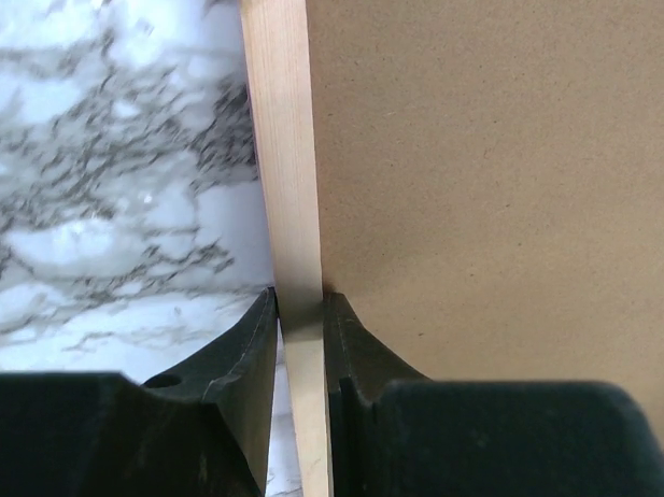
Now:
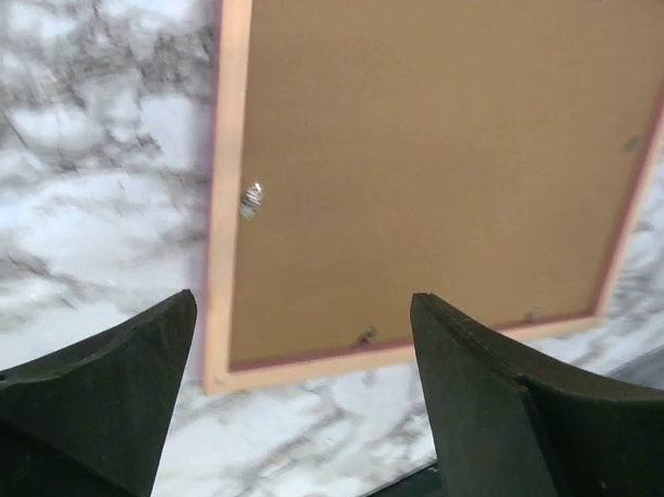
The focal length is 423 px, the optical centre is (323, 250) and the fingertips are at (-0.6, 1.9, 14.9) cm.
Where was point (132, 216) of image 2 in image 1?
[197, 345]
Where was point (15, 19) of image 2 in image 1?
out of view
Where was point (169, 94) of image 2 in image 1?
[243, 182]
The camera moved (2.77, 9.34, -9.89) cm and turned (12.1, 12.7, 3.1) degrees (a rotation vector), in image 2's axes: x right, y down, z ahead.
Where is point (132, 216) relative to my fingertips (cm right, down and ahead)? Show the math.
Same point in image 1: (197, 345)
Lens distortion: small
Corrected for the turn = (197, 345) rotated by (-12.1, -12.7, -3.1) degrees = (79, 472)
Shift in y = 472 - 216 = 256 px
Pixels from centre = 472 - 250 = 222 px
Depth = (focal length * move down - pixels from centre * move ahead) / shift = (423 * 9.34 - 222 * (-9.89)) / 256 = (3950.82 - (-2195.58)) / 256 = 6146.4 / 256 = 24.0 cm
Right of the camera = (x - centre x) * depth / focal length = (132 - 323) * 24.0 / 423 = -10.8 cm
Down from the camera = (y - centre y) * depth / focal length = (216 - 250) * 24.0 / 423 = -1.9 cm
Offset = (right, down, depth) - fingertips = (-10.8, -1.9, 24.0) - (-0.6, 1.9, 14.9) = (-10.2, -3.8, 9.1) cm
Would closing now pinch that exact spot? no
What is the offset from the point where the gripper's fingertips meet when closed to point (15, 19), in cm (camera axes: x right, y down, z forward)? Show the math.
Same point in image 1: out of view, so can't triangulate
Depth ≈ 19.1 cm
Right of the camera ≈ -14.1 cm
Down from the camera ≈ -10.5 cm
Offset = (right, down, depth) - fingertips = (-14.1, -10.5, 19.1) - (-0.6, 1.9, 14.9) = (-13.5, -12.4, 4.2) cm
Would closing now pinch that exact spot? no
